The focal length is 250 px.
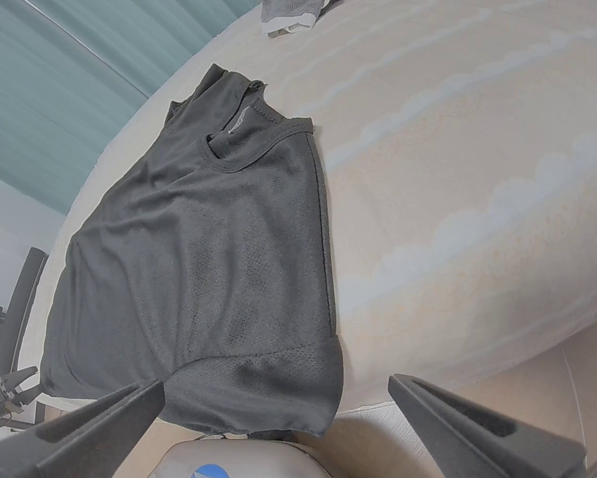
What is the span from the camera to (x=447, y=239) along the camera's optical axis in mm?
97

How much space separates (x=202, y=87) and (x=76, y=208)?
2.978ft

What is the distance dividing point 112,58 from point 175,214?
1.807 meters

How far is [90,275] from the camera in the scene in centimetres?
29.4

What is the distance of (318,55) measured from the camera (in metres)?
0.240

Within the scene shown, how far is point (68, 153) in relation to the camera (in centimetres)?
148.5

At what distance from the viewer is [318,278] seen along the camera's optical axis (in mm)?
116

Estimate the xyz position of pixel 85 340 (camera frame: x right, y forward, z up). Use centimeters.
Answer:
(-26.8, 22.8, -12.6)

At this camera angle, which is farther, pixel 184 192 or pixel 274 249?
pixel 184 192

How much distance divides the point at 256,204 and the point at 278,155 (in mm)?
39

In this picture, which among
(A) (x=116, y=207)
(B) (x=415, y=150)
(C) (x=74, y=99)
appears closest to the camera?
(B) (x=415, y=150)

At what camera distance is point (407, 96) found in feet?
0.463

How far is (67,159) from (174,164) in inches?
90.11

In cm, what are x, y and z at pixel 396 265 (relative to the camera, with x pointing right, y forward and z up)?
(4.3, 10.4, -1.1)

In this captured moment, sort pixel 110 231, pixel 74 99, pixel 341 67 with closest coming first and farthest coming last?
pixel 341 67 → pixel 110 231 → pixel 74 99

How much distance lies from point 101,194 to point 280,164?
0.651 meters

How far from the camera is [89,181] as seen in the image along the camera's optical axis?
3.116 feet

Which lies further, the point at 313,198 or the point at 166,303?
the point at 166,303

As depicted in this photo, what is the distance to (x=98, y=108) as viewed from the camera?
1.327 meters

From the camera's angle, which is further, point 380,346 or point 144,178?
point 144,178

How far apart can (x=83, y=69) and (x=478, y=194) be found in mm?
2093

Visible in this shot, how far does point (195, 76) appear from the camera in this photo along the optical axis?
57.2 cm

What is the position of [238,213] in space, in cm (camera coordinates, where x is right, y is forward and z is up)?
(-4.1, 16.5, 1.8)
